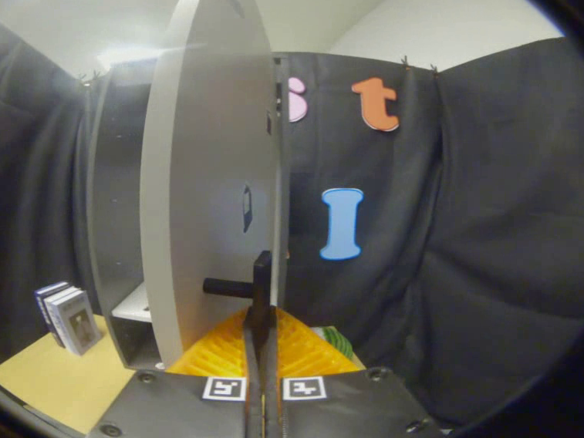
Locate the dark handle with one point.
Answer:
[258, 282]

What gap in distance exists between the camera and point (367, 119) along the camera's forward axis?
84.4 cm

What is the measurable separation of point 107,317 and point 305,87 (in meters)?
1.017

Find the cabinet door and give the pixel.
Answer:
(211, 190)

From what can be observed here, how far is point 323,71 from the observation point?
0.824 meters

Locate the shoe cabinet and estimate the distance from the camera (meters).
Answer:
(115,228), 0.459 meters

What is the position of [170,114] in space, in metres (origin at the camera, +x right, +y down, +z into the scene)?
(-0.049, -0.050, 0.087)

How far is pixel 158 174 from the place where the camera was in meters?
0.089

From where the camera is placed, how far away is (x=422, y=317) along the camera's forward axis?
3.092ft

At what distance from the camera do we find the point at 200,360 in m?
0.084

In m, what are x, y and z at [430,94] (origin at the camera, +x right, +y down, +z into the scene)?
(0.603, -0.579, 0.820)

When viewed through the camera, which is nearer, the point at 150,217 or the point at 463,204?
the point at 150,217

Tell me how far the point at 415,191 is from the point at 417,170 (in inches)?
3.54

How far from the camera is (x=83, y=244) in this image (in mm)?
856

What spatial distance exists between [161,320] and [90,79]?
147.1cm

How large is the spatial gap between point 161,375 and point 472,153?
41.21 inches

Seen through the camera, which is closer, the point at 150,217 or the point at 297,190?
the point at 150,217

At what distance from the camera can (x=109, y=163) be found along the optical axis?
0.413 metres

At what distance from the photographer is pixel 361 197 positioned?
0.894m
